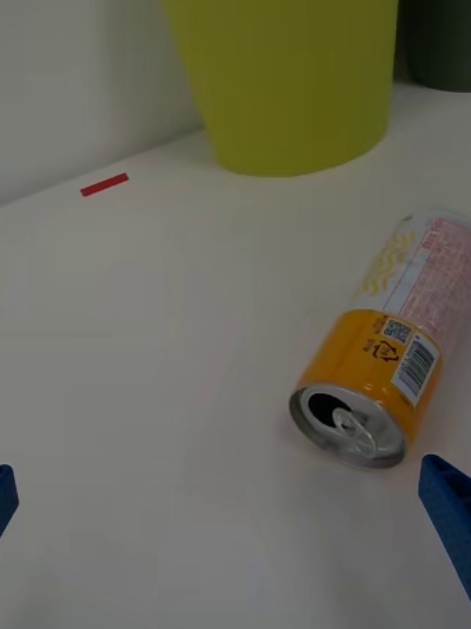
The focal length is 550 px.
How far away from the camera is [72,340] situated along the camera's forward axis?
35.0 cm

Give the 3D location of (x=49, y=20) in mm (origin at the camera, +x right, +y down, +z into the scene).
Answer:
(-160, -252, 462)

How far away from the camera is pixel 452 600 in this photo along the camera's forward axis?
18.5 cm

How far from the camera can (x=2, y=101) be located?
486 mm

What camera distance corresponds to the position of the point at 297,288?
339mm

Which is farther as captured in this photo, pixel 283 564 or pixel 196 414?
pixel 196 414

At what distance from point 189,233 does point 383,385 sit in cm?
24.0

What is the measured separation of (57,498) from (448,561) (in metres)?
0.172

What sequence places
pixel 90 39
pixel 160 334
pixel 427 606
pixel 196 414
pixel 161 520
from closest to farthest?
pixel 427 606 → pixel 161 520 → pixel 196 414 → pixel 160 334 → pixel 90 39

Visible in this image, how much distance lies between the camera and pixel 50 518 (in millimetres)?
247

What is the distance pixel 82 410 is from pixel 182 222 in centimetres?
18.7

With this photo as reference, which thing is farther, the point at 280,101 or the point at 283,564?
the point at 280,101

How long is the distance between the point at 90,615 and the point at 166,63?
18.62 inches

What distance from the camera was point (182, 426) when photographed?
10.82 inches

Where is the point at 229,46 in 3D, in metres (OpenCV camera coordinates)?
(-0.004, -0.186, 0.379)

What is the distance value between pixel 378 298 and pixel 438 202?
16.5 cm

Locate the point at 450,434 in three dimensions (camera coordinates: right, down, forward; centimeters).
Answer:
(9.4, 5.2, 23.8)

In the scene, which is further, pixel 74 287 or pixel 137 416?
pixel 74 287

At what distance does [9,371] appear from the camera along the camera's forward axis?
13.38 inches

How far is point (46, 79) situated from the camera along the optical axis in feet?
1.602

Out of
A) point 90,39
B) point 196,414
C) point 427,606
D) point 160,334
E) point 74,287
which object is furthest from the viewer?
point 90,39

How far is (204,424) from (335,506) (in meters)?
0.079

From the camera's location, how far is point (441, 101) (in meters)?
0.488
